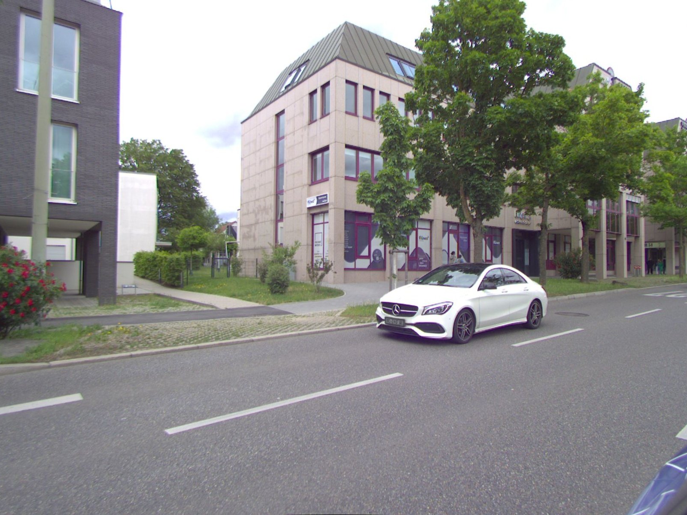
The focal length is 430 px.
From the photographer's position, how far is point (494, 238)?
29819 mm

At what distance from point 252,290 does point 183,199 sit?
4362 cm

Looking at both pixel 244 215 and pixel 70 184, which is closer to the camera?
pixel 70 184

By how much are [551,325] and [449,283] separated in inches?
116

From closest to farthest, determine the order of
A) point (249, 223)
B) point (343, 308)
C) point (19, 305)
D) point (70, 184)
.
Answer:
point (19, 305) < point (343, 308) < point (70, 184) < point (249, 223)

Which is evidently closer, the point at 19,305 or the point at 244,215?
the point at 19,305

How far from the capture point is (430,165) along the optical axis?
1742cm

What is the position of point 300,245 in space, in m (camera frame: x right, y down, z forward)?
(-2.44, -0.65, 24.02)

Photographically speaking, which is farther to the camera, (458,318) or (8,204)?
(8,204)

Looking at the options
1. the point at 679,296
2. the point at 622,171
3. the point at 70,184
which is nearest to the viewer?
the point at 70,184

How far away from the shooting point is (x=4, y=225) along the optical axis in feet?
57.4

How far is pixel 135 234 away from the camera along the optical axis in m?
38.2

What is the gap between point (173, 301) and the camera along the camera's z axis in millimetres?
17198

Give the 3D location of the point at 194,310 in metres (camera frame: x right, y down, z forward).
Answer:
(-4.41, 1.49, 12.53)

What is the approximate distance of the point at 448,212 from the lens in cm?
2653

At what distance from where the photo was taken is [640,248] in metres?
36.8

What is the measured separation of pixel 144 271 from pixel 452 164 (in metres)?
23.8

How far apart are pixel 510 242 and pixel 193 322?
25.4 meters

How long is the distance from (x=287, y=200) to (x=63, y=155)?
12.4 meters

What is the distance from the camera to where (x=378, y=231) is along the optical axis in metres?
13.0

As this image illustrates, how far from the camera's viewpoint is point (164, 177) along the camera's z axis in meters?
51.5

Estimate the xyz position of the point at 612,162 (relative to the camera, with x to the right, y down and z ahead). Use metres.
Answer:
(12.92, -4.40, 20.68)

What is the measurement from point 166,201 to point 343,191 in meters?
38.3
